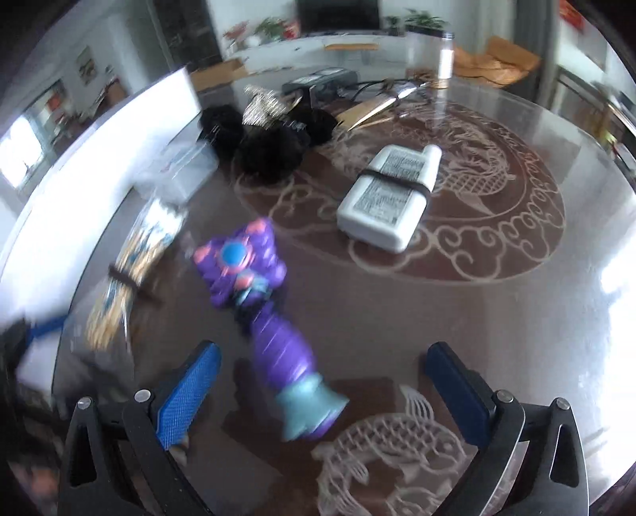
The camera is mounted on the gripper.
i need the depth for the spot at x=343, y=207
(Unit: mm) Approximately 143 millimeters.
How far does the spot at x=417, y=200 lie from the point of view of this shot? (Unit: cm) The camera is 14 centimeters from the spot at x=417, y=200.
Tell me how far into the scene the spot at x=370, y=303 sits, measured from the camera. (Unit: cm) The spot at x=370, y=303 sits about 13 centimeters away.
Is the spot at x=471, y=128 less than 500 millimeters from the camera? Yes
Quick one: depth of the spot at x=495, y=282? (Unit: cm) Roughly 13 centimeters.
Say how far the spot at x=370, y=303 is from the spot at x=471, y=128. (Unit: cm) Best guess: 27 centimeters.
